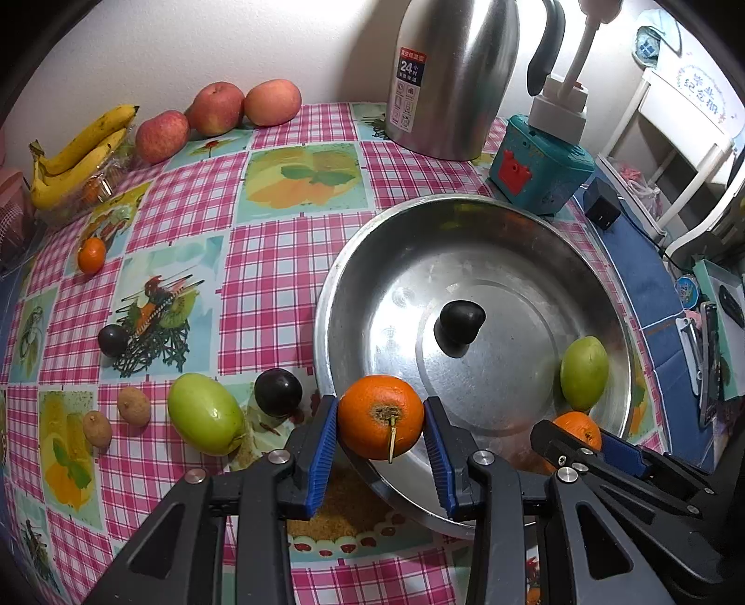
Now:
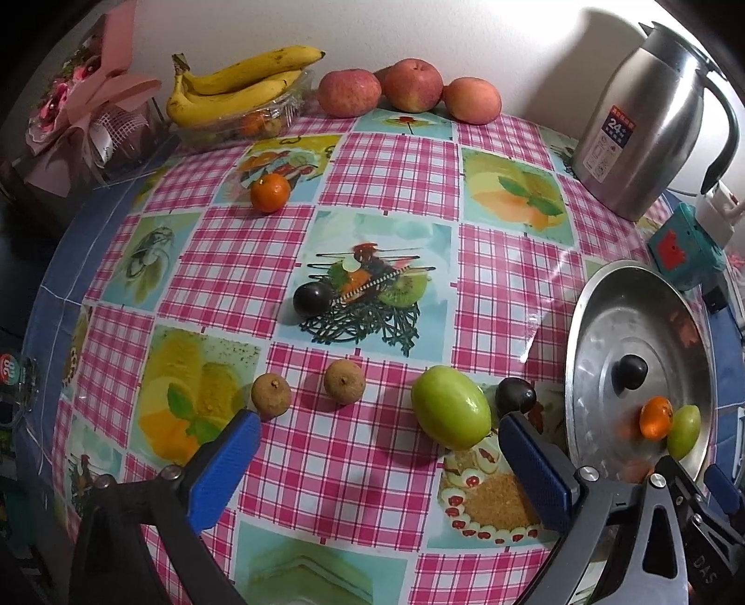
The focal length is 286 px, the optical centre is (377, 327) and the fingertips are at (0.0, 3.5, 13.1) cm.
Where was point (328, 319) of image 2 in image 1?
[128, 355]
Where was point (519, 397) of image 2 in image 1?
[270, 390]
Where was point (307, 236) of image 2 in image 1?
[116, 285]
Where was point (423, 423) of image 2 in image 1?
[177, 431]
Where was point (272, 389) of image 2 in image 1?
[91, 422]
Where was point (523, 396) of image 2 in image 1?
[276, 387]
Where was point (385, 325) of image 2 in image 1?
[164, 348]
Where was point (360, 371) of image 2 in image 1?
[141, 394]
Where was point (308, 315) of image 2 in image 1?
[113, 356]
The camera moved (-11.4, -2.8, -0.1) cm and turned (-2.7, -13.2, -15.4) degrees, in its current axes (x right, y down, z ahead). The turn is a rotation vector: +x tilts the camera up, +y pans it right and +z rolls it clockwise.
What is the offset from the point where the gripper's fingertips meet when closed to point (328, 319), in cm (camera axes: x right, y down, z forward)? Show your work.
Match in image 1: (128, 355)
Lens distortion: too large to triangulate
Estimated depth ≈ 19.6 cm
Right of the camera = (x - centre x) · depth / focal length = (328 - 377) · 19.6 / 286 = -3.4 cm
Down from the camera = (y - centre y) · depth / focal length = (319 - 327) · 19.6 / 286 = -0.5 cm
Offset = (right, down, depth) - fingertips = (-3.4, -0.5, 19.6) - (0.0, 3.5, 13.1) = (-3.4, -4.0, 6.5) cm
Between the fingers? no
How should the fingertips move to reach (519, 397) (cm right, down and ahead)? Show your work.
Match in image 1: (270, 390)
Lens distortion: too large to triangulate
Estimated depth ≈ 15.4 cm
Right of the camera ≈ 8.6 cm
Down from the camera ≈ 4.2 cm
Offset = (right, down, depth) - fingertips = (8.6, 4.2, 15.4) - (0.0, 3.5, 13.1) = (8.6, 0.7, 2.3) cm
Between the fingers? no
